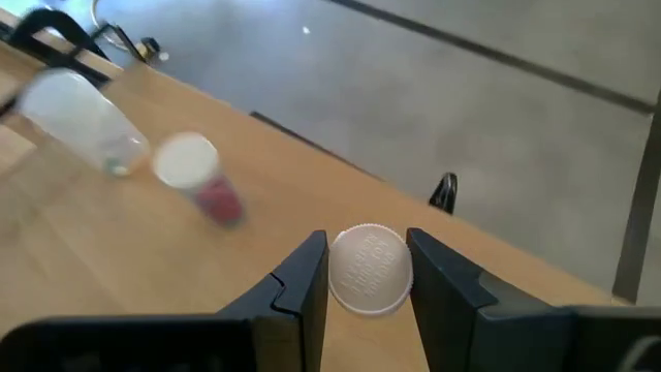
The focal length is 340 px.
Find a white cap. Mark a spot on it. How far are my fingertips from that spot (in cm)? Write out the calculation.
Where the fingertips would meet: at (369, 242), depth ≈ 10.9 cm
White cap: at (370, 267), depth ≈ 9.6 cm
Ahead = object depth - fingertip depth = 9.6 - 10.9 = -1.3 cm
Right of the fingertips ≈ -0.1 cm
Down from the fingertips ≈ 0.5 cm
Total distance = √(ahead² + right² + down²) = √((-1.3)² + (-0.1)² + 0.5²) = 1.4 cm
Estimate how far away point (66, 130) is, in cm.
16.8
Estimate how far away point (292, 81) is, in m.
1.546
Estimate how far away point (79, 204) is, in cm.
20.6
